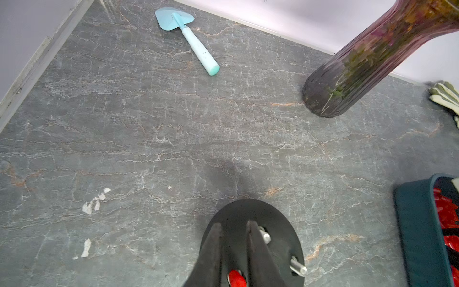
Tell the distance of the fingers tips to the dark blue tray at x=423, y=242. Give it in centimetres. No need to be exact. 38
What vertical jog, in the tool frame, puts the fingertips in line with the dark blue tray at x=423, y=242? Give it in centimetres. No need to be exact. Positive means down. 17
